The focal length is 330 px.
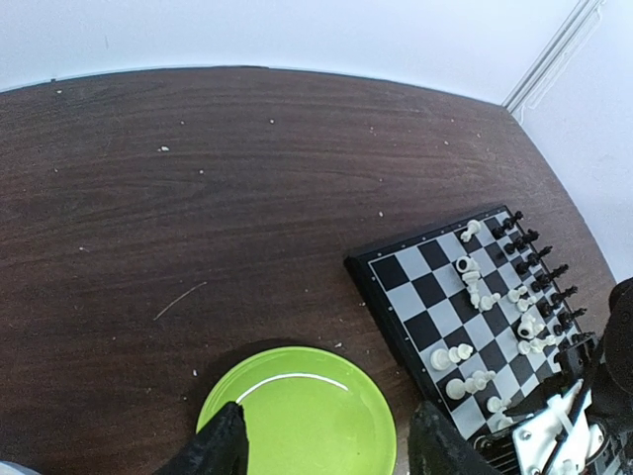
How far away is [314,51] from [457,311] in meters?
0.447

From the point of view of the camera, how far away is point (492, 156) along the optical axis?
529 millimetres

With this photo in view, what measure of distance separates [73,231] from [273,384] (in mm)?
228

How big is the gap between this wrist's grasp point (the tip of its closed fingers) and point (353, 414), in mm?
173

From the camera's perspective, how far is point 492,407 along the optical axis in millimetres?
265

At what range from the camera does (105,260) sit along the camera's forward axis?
0.812 feet

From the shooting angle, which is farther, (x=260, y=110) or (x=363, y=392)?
(x=260, y=110)

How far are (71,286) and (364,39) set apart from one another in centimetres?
54.1

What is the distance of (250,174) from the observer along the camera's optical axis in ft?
1.124

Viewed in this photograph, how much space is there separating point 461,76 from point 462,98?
0.049 m

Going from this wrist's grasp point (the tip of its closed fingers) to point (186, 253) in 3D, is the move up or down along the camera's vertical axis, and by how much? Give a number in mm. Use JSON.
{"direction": "up", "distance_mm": 47}

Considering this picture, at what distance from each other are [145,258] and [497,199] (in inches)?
18.67

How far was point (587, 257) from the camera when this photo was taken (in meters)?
0.490

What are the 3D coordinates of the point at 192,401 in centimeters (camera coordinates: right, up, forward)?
(-10.0, -11.6, 21.8)

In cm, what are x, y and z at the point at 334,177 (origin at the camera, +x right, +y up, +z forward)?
(1.1, 7.9, 37.7)

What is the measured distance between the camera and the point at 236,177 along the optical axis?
33.5cm

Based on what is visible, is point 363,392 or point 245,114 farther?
point 245,114

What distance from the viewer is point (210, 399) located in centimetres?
20.8

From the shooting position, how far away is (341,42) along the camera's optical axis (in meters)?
0.480

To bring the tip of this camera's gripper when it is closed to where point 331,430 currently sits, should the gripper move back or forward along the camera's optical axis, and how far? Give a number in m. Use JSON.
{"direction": "forward", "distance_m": 0.141}

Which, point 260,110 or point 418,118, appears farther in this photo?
point 418,118

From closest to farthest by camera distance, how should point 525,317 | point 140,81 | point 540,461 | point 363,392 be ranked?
point 540,461, point 363,392, point 525,317, point 140,81

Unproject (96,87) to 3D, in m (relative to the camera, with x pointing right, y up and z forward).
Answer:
(-0.311, 0.216, 0.344)

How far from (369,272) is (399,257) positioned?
0.040m

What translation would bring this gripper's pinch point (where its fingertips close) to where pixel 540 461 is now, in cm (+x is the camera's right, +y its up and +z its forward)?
(12.7, -7.5, 4.9)

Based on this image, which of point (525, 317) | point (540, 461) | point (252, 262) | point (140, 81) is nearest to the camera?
point (540, 461)

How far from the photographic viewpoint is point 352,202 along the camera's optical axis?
0.366m
